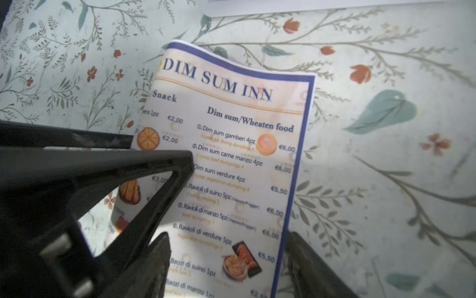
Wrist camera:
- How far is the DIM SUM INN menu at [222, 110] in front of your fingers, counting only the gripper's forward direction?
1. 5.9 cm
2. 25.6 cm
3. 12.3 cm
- 1
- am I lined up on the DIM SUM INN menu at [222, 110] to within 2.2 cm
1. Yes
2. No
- 2
